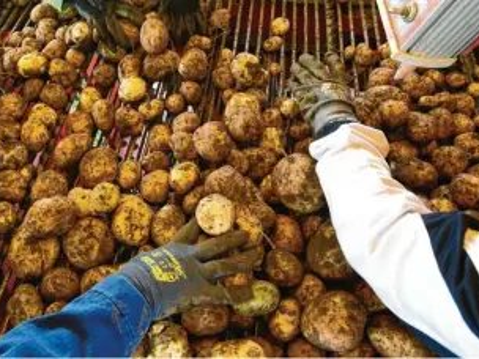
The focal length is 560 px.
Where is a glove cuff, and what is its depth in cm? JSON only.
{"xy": [142, 284], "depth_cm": 75.0}
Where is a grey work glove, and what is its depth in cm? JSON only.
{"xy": [189, 271], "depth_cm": 78.1}
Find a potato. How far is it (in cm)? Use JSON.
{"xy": [334, 321], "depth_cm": 74.2}
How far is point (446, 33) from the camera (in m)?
0.890
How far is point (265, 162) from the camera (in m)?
0.943
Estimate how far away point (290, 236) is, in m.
0.855
